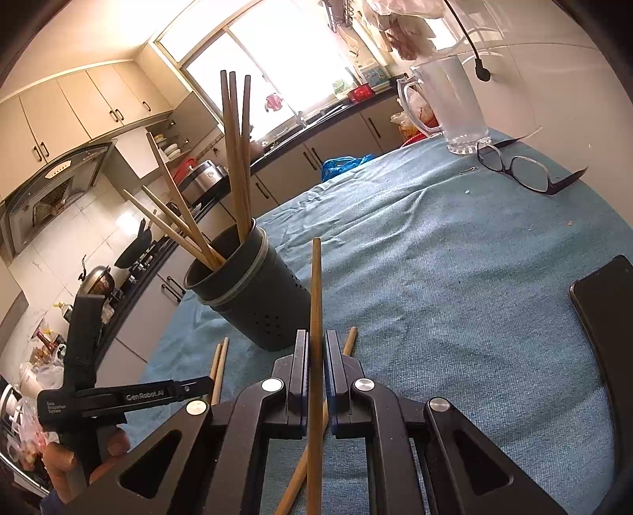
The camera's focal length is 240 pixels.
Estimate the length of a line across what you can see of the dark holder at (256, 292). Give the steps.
Actual size ≈ 6.9 cm
Edge pixels: (227, 320), (282, 260)
Size in the image = sqrt((282 - 227)^2 + (320 - 260)^2) = 81 px
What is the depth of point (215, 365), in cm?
25.1
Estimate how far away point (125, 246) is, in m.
1.34
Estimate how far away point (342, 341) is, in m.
0.19
